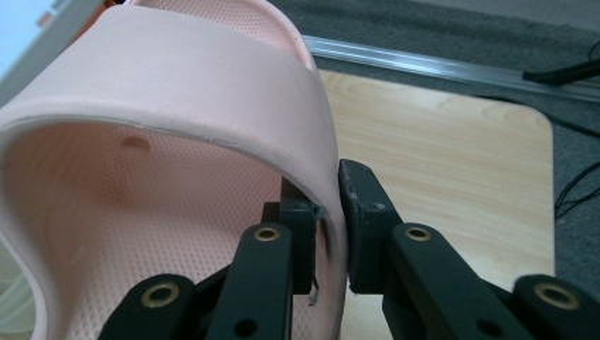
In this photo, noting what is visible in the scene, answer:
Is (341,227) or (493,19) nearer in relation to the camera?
(341,227)

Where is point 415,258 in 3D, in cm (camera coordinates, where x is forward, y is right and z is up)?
(6.3, 2.4, -1.8)

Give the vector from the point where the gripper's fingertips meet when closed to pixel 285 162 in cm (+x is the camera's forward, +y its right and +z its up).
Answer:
(-3.7, -1.2, 0.8)

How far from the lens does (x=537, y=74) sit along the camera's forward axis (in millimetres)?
1075

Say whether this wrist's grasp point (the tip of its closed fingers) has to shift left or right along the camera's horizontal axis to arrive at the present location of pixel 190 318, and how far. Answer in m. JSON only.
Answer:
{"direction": "left", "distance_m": 0.029}

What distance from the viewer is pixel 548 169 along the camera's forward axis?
271 mm

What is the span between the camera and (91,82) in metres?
0.071

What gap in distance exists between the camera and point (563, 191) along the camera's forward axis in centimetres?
91.9

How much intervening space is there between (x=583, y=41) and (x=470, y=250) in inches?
55.43

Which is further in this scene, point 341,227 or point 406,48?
point 406,48

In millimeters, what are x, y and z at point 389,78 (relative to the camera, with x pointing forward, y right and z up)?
(1136, 335, 337)

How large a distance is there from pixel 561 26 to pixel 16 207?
65.20 inches

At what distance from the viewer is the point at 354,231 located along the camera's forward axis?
0.262 ft

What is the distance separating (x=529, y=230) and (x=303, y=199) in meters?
0.257

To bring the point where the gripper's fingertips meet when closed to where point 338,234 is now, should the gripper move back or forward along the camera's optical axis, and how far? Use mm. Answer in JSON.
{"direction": "back", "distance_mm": 29}

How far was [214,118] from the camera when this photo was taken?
0.070m

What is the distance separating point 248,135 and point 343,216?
0.034 m

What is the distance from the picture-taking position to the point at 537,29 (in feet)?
3.916

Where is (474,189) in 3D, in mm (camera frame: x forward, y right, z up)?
(270, 155, -17)

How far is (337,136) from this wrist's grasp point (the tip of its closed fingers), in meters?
0.199

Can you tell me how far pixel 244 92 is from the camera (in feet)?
0.264

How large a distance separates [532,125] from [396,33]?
1.078 metres

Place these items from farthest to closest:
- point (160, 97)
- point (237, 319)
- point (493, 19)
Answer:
point (493, 19)
point (160, 97)
point (237, 319)

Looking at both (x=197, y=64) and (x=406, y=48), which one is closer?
(x=197, y=64)

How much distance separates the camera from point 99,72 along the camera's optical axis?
0.240 feet

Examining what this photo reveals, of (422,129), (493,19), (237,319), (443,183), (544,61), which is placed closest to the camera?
(237,319)
